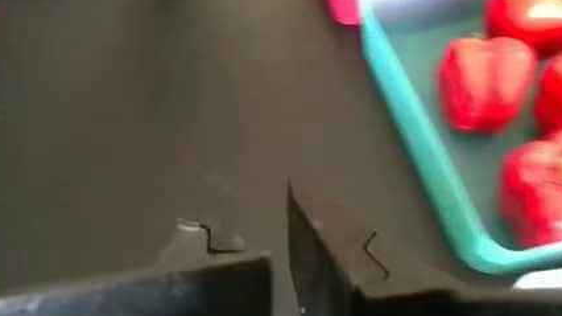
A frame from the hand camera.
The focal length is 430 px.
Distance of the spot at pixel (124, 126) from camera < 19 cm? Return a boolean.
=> false
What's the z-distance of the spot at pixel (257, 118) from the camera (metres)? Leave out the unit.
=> 0.411
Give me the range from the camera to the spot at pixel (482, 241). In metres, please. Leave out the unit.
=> 0.276
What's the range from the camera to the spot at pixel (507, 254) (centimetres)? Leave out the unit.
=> 26.8
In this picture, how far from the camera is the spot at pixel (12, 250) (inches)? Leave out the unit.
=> 14.4
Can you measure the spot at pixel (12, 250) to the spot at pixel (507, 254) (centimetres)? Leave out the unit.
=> 38.6
